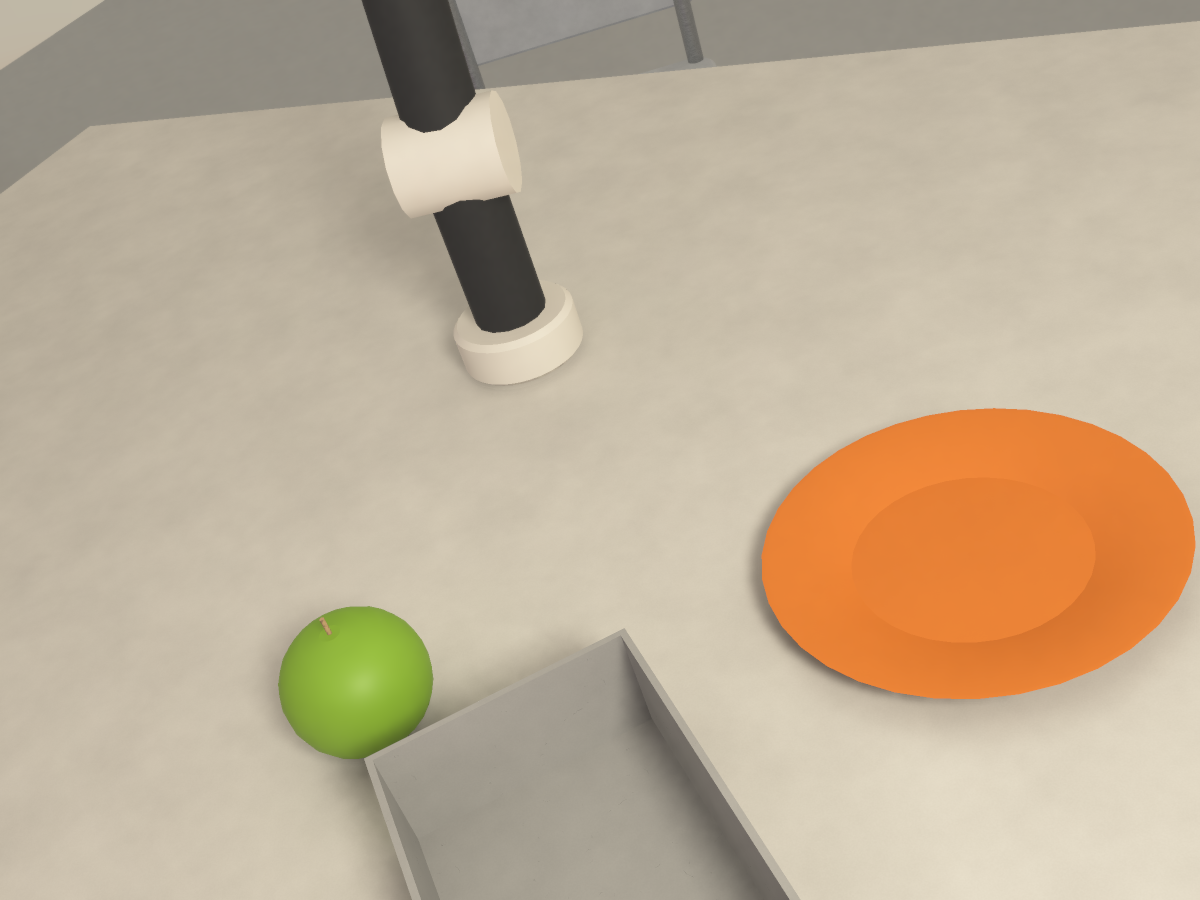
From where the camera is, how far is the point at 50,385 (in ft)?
3.73

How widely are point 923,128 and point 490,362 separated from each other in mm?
411

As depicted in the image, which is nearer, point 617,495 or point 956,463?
point 956,463

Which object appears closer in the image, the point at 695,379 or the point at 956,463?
the point at 956,463

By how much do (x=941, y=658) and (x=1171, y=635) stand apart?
10.4 cm

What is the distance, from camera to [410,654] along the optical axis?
2.216 ft

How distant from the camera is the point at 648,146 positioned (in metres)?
1.18

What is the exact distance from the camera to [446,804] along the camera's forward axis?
2.102ft

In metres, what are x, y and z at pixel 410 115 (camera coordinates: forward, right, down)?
(0.849, -0.119, -0.210)

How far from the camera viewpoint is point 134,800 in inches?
28.42

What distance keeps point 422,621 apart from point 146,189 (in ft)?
2.81

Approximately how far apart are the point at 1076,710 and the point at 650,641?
215mm

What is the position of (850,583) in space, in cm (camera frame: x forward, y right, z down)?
(69.6, 12.9, 6.9)

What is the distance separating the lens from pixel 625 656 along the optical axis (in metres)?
0.64

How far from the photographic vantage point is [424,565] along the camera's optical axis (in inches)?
31.94

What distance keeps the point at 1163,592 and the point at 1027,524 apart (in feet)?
0.29

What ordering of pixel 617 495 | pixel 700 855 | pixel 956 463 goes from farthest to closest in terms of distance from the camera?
pixel 617 495 > pixel 956 463 > pixel 700 855

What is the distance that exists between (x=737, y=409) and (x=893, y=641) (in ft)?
0.77

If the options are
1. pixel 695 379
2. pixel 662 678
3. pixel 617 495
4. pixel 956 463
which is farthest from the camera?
pixel 695 379

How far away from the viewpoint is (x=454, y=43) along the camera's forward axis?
841 mm

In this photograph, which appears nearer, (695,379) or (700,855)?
(700,855)

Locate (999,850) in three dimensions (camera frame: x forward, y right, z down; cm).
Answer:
(56.0, 16.6, 16.6)

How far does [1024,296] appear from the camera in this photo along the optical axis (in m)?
0.86
